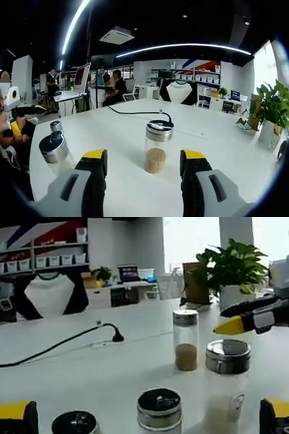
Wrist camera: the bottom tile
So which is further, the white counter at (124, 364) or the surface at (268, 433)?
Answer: white counter at (124, 364)
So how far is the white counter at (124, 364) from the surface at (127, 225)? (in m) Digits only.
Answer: 5.447
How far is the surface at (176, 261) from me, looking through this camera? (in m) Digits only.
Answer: 3.956
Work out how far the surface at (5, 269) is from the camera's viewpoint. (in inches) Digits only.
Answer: 155.7
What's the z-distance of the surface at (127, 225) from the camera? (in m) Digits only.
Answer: 5.110
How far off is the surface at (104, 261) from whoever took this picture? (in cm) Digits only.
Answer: 495.8
